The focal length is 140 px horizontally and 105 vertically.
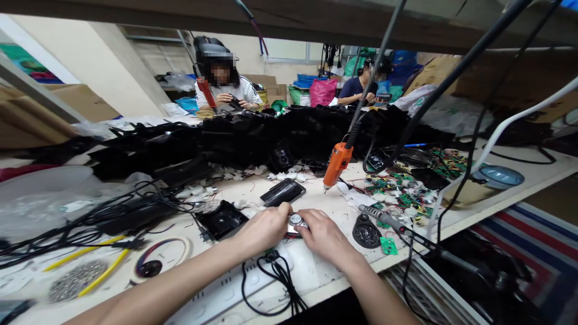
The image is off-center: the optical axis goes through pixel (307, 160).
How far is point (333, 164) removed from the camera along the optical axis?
0.288 metres

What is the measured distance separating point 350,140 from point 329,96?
7.696 ft

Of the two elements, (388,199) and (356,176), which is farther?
(356,176)

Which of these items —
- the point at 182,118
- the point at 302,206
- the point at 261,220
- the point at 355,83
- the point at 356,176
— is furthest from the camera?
the point at 355,83

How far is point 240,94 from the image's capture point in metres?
1.104

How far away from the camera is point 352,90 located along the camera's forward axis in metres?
1.393

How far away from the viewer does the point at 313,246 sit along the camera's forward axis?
0.844 feet

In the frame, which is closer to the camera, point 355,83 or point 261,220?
point 261,220

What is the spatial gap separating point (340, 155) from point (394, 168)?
1.438ft

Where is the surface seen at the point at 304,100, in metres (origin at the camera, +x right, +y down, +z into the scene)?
(-0.056, -1.399, 2.497)

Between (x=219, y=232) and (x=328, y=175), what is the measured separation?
0.298m

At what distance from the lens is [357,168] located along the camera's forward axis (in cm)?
57.6

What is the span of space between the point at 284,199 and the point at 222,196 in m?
0.189

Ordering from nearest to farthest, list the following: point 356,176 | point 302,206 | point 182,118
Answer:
point 302,206, point 356,176, point 182,118

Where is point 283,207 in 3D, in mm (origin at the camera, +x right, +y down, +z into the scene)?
(-49, 126, 292)

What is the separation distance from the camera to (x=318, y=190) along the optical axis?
18.15 inches

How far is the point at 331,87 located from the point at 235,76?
1622 mm

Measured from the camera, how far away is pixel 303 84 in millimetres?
2360

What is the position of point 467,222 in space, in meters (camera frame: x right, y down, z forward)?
(0.447, 0.230, 0.400)

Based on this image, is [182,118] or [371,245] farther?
[182,118]

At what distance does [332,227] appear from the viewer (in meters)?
0.281

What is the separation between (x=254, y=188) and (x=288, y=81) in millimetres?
2960

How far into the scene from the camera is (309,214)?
310 millimetres
